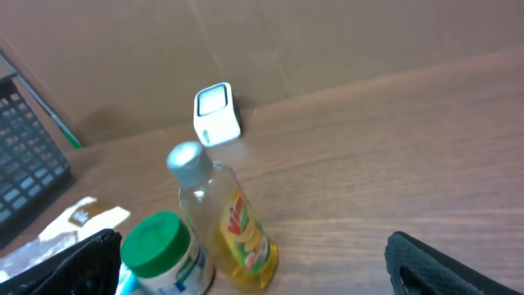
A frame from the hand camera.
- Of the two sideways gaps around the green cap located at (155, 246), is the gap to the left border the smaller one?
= yes
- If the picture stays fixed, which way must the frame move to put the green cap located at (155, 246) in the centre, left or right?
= left
